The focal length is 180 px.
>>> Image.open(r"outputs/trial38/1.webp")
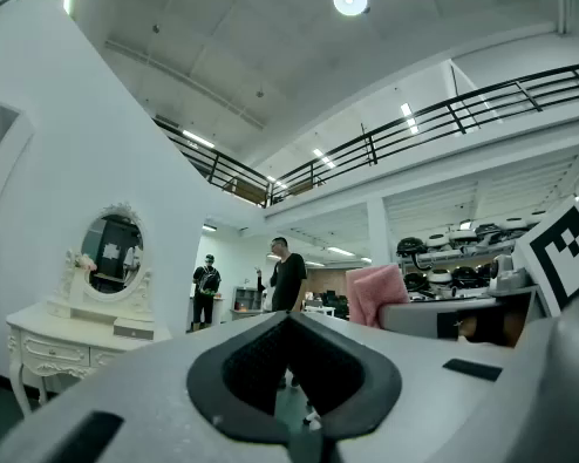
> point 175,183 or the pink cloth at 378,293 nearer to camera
The pink cloth at 378,293.
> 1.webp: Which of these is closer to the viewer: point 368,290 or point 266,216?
Point 368,290.
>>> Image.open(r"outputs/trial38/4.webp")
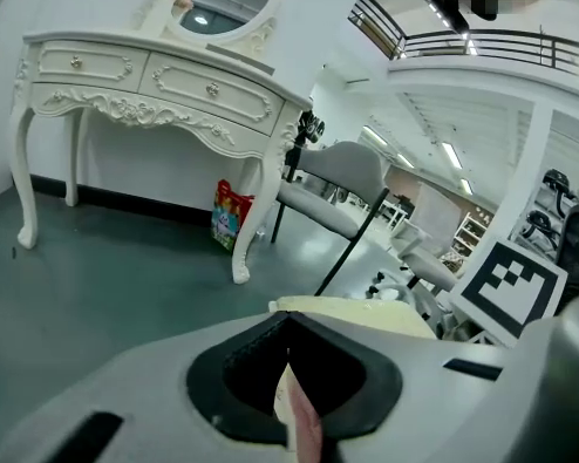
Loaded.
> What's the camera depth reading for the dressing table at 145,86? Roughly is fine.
Approximately 0.3 metres.
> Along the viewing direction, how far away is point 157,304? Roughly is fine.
Approximately 0.5 metres.
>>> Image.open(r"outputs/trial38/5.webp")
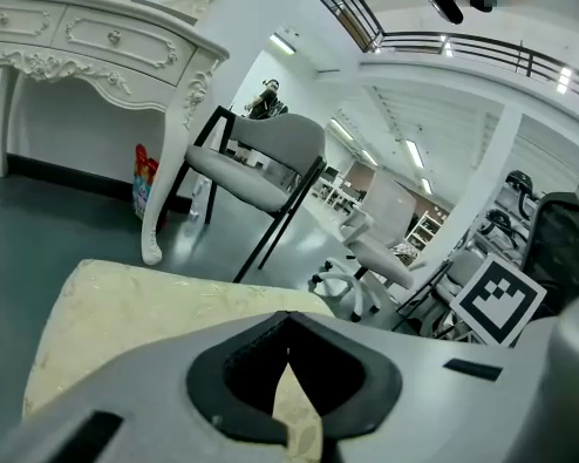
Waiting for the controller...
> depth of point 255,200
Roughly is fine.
Approximately 0.5 metres.
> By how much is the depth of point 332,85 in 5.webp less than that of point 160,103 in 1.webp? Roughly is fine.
0.6 metres.
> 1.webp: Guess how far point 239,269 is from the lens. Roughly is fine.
Approximately 4.5 metres.
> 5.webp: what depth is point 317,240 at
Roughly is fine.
Approximately 1.8 metres.
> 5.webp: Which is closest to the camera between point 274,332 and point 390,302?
Point 274,332.
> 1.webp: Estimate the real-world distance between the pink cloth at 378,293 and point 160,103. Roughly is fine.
Approximately 6.6 metres.
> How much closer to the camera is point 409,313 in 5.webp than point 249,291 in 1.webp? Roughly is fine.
3.4 metres.
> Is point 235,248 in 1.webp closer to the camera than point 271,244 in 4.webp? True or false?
False.
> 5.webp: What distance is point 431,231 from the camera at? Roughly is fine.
Approximately 5.0 metres.
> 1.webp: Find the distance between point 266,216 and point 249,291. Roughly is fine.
Approximately 2.1 metres.
